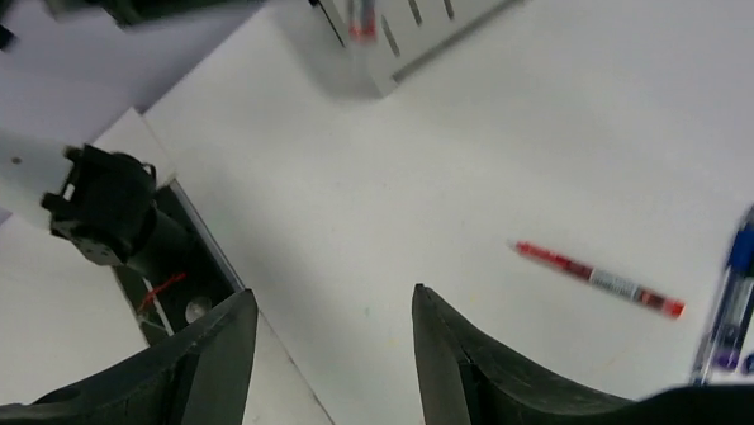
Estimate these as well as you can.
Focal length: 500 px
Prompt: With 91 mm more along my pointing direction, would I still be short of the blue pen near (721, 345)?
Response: No

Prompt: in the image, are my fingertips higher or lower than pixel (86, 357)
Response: Higher

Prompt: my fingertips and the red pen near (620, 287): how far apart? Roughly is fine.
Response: Approx. 28 cm

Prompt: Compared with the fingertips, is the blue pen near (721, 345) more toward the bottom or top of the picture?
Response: Bottom

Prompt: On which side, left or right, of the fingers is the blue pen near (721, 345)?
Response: Right

